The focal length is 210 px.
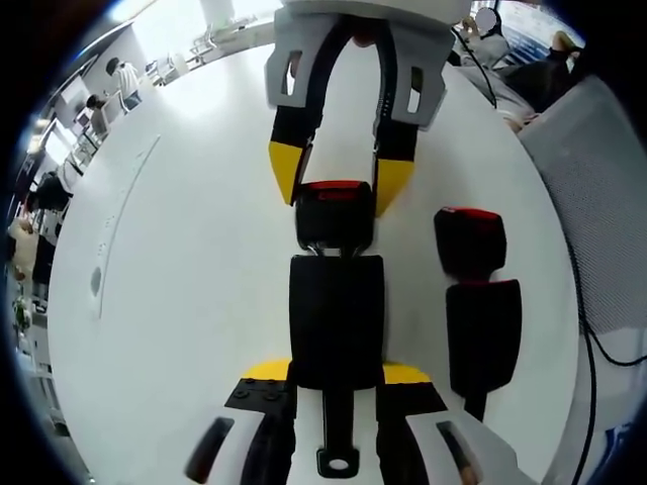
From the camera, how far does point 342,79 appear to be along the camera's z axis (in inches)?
8.90

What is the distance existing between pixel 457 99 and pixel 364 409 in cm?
38.6

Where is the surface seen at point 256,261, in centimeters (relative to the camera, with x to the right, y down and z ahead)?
(-5.5, 0.3, 14.6)

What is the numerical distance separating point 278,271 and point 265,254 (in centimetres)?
1.7

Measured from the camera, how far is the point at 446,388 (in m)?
0.112

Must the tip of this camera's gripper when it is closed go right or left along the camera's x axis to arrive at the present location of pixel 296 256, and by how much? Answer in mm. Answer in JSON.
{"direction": "left", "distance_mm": 23}

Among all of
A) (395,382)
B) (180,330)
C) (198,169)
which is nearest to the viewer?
(395,382)

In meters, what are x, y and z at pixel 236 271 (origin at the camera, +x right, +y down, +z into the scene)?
(-0.071, 0.010, 0.144)

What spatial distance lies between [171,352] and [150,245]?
0.356 ft

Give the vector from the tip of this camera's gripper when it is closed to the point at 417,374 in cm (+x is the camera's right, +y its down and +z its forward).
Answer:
(3.6, -0.3, -3.1)

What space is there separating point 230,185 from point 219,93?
0.246 meters

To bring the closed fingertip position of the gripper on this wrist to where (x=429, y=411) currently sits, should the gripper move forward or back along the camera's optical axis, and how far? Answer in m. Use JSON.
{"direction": "back", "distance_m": 0.059}

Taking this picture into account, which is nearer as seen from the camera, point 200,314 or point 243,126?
point 200,314

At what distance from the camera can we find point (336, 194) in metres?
0.133

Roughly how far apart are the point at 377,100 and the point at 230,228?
0.722 ft

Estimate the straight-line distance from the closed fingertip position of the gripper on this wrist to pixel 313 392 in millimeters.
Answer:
33

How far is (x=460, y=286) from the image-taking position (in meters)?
0.113

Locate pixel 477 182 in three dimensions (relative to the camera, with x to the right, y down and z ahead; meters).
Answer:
(0.139, -0.072, 0.162)

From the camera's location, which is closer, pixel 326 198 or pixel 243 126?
pixel 326 198

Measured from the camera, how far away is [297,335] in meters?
0.100

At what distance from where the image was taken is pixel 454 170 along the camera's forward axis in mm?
166

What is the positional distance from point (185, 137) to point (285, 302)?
0.877 feet

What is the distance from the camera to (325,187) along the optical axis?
0.446 feet

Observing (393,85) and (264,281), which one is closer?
(393,85)

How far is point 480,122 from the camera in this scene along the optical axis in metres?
0.195

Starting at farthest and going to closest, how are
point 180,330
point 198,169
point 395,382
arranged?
point 198,169 → point 180,330 → point 395,382

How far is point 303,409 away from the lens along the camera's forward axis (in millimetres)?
114
